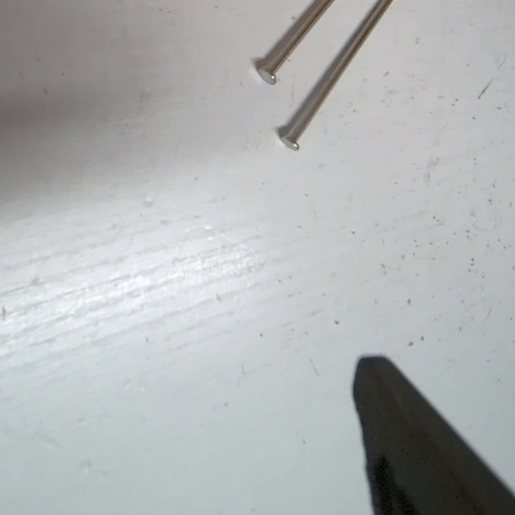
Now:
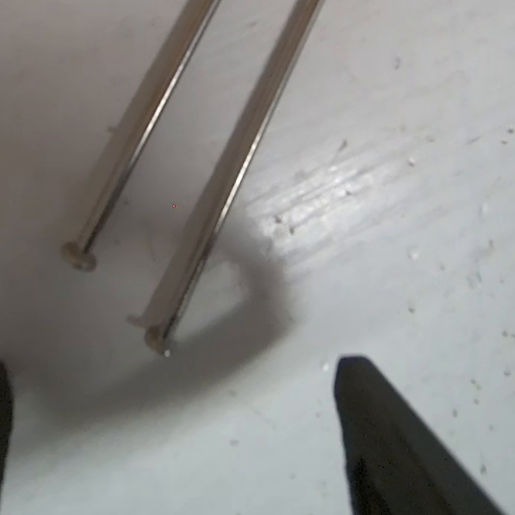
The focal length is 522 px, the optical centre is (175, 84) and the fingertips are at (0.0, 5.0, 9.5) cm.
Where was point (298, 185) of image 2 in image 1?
[363, 86]
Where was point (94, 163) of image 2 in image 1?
[283, 32]
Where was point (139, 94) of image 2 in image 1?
[310, 6]
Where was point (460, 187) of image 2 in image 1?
[430, 120]
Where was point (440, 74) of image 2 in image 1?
[433, 55]
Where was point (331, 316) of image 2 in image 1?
[360, 168]
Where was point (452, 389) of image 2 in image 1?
[404, 241]
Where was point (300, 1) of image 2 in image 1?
out of view
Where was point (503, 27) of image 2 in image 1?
[463, 43]
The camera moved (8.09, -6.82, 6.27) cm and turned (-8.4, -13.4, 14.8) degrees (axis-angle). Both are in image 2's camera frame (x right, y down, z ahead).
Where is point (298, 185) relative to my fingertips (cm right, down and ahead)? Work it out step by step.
Same point in image 1: (363, 86)
Lens distortion: small
With the camera's turn undone = (363, 86) rotated by (8.4, 13.4, -14.8) degrees = (503, -68)
Disparity in y = -68 − 185 = -253 px
Pixels from centre = -68 − 84 = -152 px
Depth = (focal length × move down − pixels from centre × move ahead) ÷ disparity = (522 × (-6.82) − (-152) × 6.27) ÷ (-253) = (-3560.04 − (-953.04)) ÷ (-253) = -2607 ÷ (-253) = 10.3 cm
Right of the camera = (x − centre x) × depth ÷ focal length = (298 − 175) × 10.3 ÷ 522 = 2.4 cm
Down from the camera = (y − centre y) × depth ÷ focal length = (185 − 84) × 10.3 ÷ 522 = 2.0 cm
Offset = (right, down, depth) − fingertips = (2.4, 2.0, 10.3) − (0.0, 5.0, 9.5) = (2.4, -3.0, 0.8) cm
Would closing now pinch that exact spot? no
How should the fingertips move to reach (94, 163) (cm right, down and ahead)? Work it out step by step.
Same point in image 1: (283, 32)
Lens distortion: small
With the camera's turn undone = (283, 32) rotated by (8.4, 13.4, -14.8) degrees = (394, -100)
Disparity in x = 394 − 94 = 300 px
Pixels from centre = 394 − 175 = 219 px
Depth = (focal length × move right − pixels from centre × move ahead) ÷ disparity = (522 × 8.09 − 219 × 6.27) ÷ 300 = (4222.98 − 1373.13) ÷ 300 = 2849.85 ÷ 300 = 9.5 cm
Right of the camera = (x − centre x) × depth ÷ focal length = (94 − 175) × 9.5 ÷ 522 = -1.5 cm
Down from the camera = (y − centre y) × depth ÷ focal length = (163 − 84) × 9.5 ÷ 522 = 1.4 cm
Offset = (right, down, depth) − fingertips = (-1.5, 1.4, 9.5) − (0.0, 5.0, 9.5) = (-1.5, -3.6, 0.0) cm
Would closing now pinch that exact spot? no
